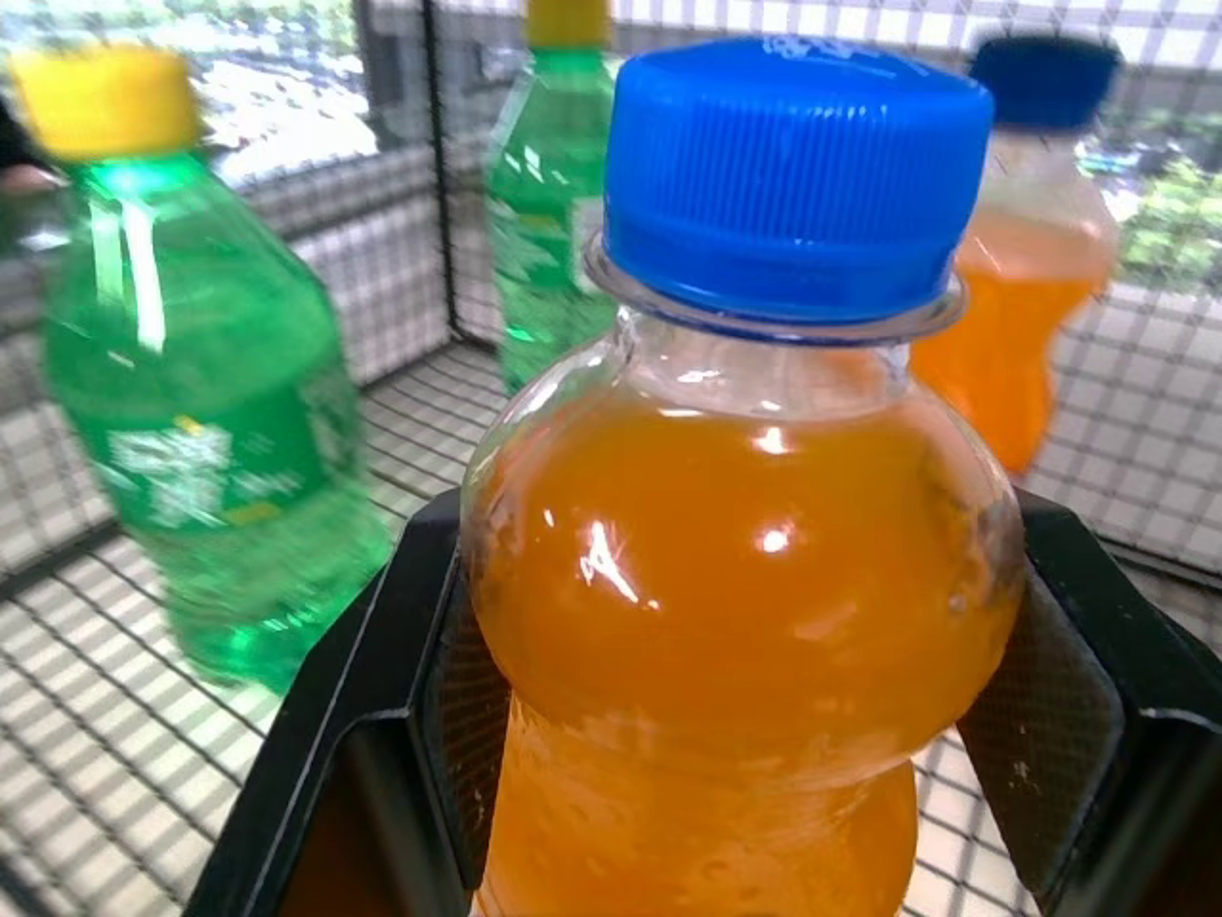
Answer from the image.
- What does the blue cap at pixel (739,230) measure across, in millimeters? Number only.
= 29
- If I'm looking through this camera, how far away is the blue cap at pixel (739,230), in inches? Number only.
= 2.2
